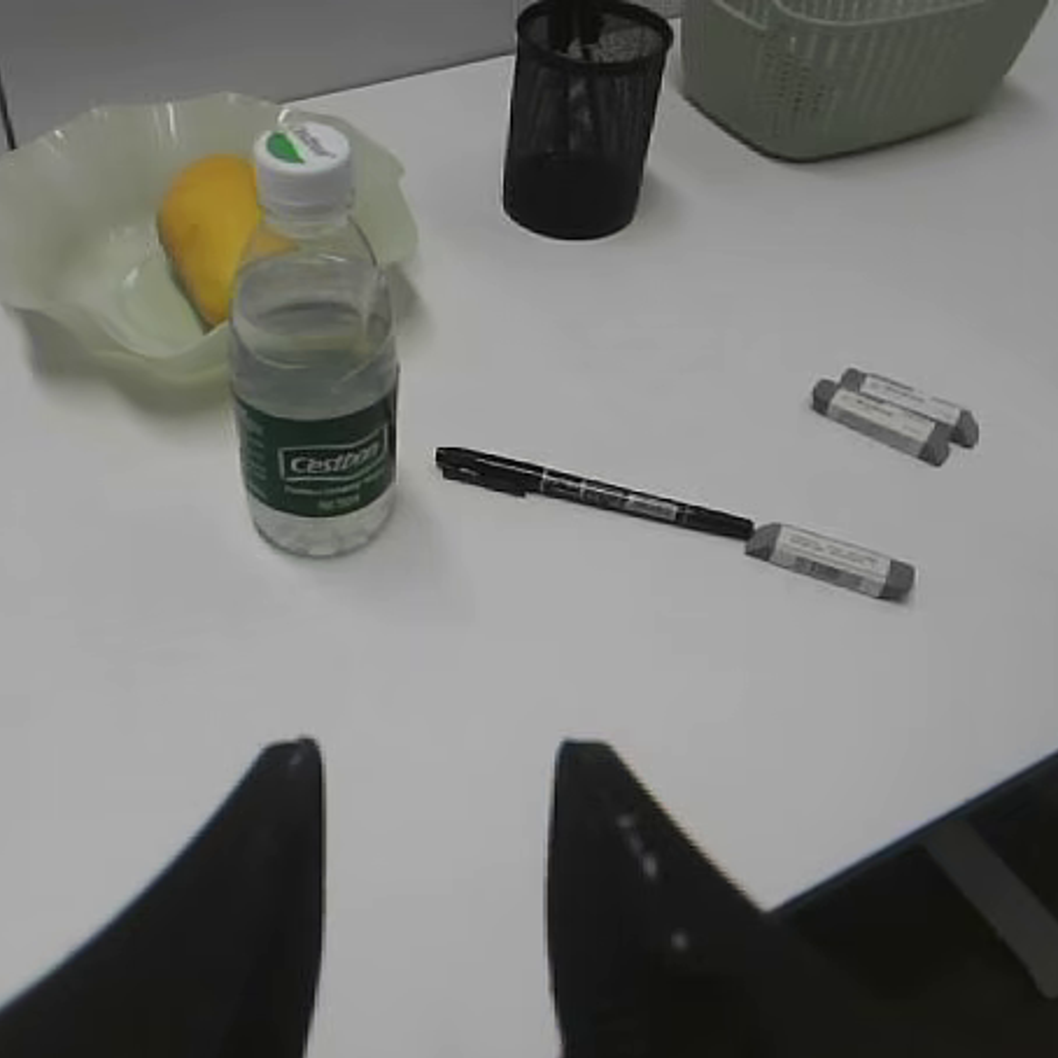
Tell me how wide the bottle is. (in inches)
2.2 inches
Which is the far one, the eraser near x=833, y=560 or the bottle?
The eraser
